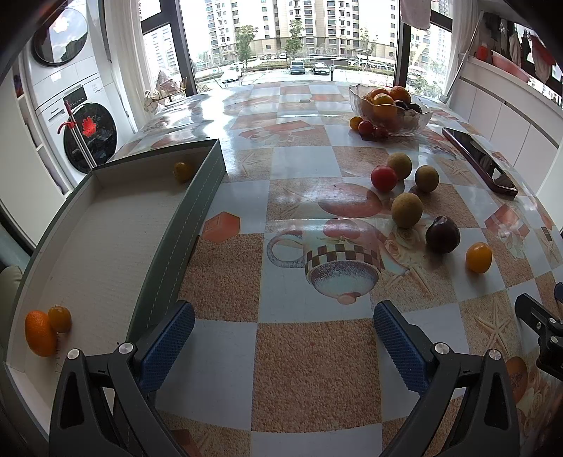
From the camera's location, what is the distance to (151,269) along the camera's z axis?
96mm

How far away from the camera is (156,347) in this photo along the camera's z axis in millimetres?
67

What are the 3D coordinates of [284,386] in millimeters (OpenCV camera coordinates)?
(0, 72, 90)

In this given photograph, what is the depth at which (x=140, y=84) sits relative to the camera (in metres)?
1.02

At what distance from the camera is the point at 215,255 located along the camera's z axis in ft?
0.47

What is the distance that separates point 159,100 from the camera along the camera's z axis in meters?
1.11

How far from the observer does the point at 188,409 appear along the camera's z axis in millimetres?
81

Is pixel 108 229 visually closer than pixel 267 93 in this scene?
Yes

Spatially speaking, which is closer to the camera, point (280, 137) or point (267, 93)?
point (280, 137)

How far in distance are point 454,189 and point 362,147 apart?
0.11 metres

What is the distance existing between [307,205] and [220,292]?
0.297 feet

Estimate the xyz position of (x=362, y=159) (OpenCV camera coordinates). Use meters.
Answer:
(0.082, -0.083, 0.202)

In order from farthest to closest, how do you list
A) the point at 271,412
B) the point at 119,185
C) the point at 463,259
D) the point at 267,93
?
1. the point at 267,93
2. the point at 119,185
3. the point at 463,259
4. the point at 271,412

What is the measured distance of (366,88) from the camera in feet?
0.85

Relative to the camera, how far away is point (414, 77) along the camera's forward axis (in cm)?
128.4

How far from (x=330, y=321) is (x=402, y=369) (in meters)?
0.05

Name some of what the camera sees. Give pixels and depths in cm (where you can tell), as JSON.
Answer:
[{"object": "glass bowl", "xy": [388, 119]}, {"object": "yellow fruit", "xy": [182, 171], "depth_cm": 18.5}, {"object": "dark phone", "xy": [480, 160]}, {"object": "red tomato", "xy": [384, 177], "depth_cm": 15.9}, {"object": "small orange fruit", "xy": [59, 318]}, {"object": "grey-green tray", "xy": [196, 204], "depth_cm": 14.5}]

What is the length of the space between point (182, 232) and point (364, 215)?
0.421 feet
